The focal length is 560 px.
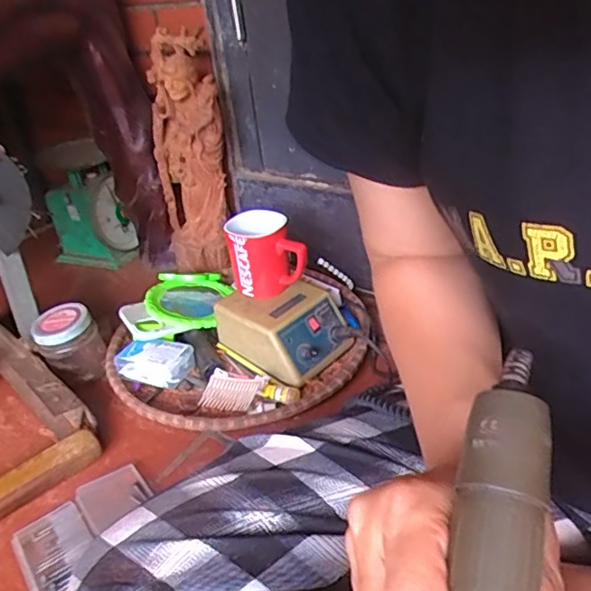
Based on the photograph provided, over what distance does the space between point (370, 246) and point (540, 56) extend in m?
0.210

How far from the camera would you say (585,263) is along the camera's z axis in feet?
0.686

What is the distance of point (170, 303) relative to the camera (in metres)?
0.771

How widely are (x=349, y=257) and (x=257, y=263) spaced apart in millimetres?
172

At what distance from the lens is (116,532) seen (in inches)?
15.09

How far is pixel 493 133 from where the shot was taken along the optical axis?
0.704 feet

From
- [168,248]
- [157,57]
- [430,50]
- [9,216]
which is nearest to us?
[430,50]

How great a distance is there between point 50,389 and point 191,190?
0.346 metres

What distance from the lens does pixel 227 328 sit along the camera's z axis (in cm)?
72.1

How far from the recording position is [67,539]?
1.733 ft

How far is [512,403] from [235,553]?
0.742 ft

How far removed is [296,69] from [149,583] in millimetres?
309

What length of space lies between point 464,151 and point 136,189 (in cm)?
73.7

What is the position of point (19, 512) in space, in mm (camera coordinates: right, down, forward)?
(-273, 215, 558)

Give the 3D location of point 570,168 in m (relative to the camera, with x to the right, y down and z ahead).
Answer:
(0.097, -0.045, 0.199)

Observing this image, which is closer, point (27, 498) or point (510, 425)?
point (510, 425)

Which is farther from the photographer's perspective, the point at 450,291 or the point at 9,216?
the point at 9,216

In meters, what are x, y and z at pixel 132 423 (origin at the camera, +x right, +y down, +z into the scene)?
(-0.191, 0.150, 0.662)

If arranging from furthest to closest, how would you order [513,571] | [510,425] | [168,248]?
1. [168,248]
2. [510,425]
3. [513,571]

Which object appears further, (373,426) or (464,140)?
(373,426)

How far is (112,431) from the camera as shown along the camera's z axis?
2.114 ft

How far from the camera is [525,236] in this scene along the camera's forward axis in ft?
0.716

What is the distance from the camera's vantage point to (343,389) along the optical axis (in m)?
0.679
